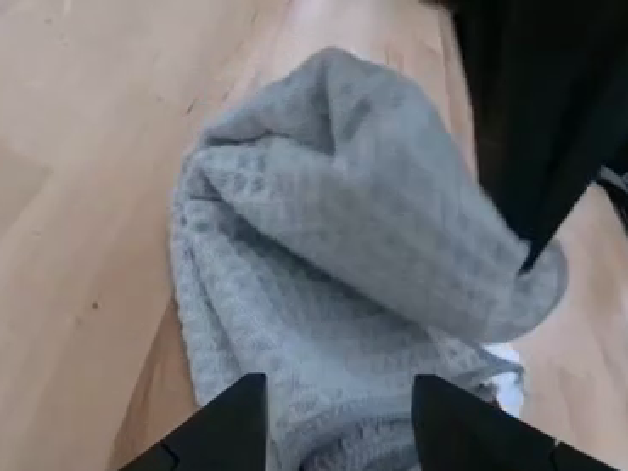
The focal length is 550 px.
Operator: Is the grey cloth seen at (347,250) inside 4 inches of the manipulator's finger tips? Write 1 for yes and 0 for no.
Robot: 1
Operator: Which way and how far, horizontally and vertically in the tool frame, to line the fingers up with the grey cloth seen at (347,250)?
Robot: right by 0.1 inches / up by 0.8 inches
